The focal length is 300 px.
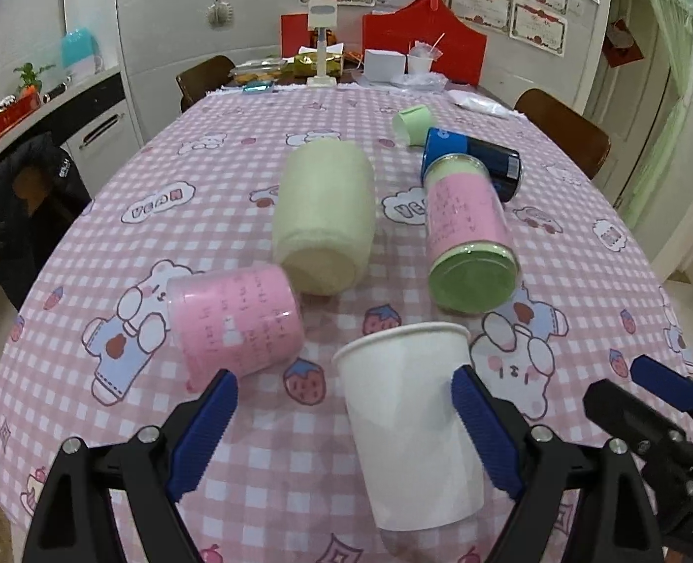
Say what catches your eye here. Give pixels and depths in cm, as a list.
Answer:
- pink cup (238, 322): 14.5 cm
- cream cylinder (323, 216): 18.1 cm
- dark blue can (490, 154): 27.7 cm

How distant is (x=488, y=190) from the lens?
214 millimetres

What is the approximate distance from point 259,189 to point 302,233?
0.168 m

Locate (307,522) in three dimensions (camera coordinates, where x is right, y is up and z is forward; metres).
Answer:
(-0.021, -0.129, 0.124)

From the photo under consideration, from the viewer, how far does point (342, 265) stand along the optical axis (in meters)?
0.188

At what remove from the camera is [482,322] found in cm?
21.3

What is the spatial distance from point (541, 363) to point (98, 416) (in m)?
0.329

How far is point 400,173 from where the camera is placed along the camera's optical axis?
0.346m

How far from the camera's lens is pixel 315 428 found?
0.529 ft

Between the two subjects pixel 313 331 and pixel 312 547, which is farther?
pixel 313 331

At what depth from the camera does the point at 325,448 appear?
6.05 inches

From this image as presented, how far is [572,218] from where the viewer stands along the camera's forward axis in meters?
0.322

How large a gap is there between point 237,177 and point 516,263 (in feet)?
1.003

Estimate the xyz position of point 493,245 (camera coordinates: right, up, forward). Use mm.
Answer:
(91, 23, 173)

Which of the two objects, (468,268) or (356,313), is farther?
(356,313)

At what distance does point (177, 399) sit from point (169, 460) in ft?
0.406

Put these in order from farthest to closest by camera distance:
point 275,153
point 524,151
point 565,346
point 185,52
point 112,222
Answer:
1. point 185,52
2. point 524,151
3. point 275,153
4. point 112,222
5. point 565,346

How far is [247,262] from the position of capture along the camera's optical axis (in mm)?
242
